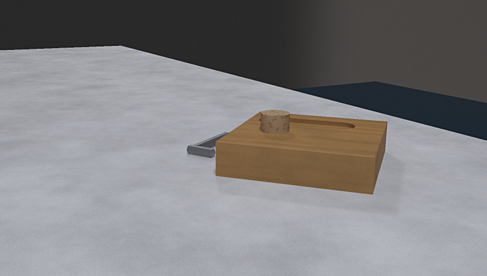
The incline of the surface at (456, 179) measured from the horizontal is 0 deg.
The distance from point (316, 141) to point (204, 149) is 3.6 in.
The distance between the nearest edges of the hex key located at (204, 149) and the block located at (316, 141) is 0.7 in.
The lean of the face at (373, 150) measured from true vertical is 89 deg.
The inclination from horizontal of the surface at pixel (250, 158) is 90 deg.
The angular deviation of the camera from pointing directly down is 75 deg.
